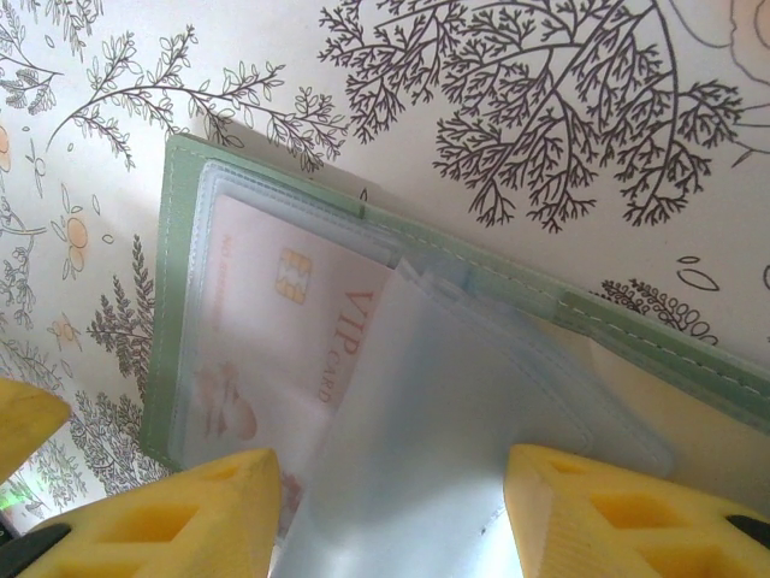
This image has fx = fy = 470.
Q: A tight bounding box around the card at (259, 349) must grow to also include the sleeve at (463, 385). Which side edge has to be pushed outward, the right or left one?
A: right
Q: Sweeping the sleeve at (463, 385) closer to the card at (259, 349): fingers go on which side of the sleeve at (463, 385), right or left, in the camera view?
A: right
